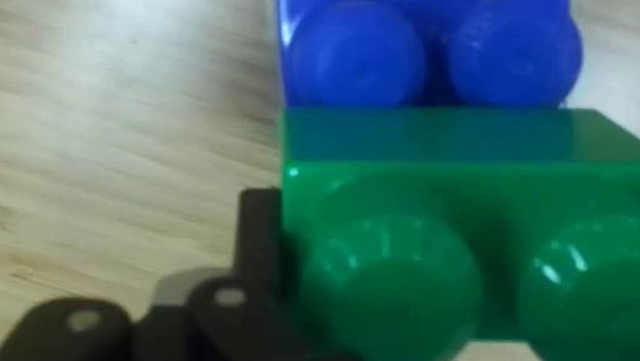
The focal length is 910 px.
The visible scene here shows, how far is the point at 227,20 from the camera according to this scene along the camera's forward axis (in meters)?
0.287

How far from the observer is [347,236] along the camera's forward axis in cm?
13.2

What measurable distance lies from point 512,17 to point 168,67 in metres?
0.146

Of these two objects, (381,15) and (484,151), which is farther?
(381,15)

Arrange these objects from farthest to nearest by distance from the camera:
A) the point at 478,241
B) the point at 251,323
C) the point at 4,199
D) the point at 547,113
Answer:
the point at 4,199 → the point at 547,113 → the point at 478,241 → the point at 251,323

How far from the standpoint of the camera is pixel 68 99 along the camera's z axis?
0.292 meters

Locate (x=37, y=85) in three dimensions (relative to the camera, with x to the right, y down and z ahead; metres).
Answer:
(-0.091, -0.031, 0.290)

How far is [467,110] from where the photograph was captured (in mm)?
172

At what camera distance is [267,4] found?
28.6 centimetres

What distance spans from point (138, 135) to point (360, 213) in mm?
175

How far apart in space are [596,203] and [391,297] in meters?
0.036

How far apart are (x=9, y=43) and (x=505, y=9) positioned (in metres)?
0.175

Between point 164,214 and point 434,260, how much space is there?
18.9 cm

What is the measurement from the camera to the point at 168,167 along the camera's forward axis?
0.301 m

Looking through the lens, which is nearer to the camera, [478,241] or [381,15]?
[478,241]

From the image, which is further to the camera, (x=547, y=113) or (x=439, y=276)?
(x=547, y=113)

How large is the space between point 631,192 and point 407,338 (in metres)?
0.042

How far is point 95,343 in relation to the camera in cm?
10.9

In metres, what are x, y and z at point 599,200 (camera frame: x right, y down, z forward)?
(0.043, 0.003, 0.141)

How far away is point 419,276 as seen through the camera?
130 mm

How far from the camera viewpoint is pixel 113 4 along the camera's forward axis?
283 mm

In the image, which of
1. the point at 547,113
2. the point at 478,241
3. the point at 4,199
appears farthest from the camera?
the point at 4,199

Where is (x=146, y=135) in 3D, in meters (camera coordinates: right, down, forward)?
(-0.057, -0.015, 0.297)
